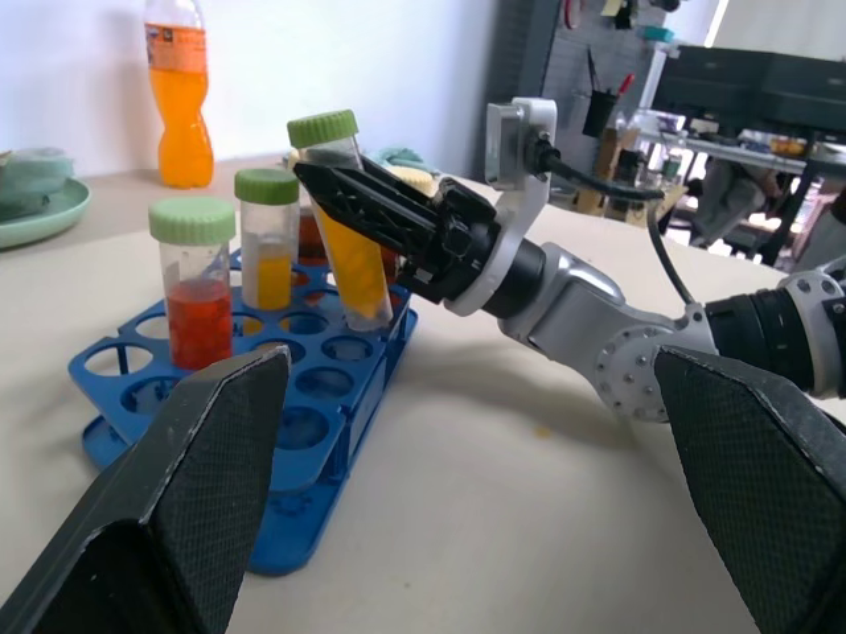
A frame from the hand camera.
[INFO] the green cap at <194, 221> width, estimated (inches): 1.3
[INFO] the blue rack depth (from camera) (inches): 9.9
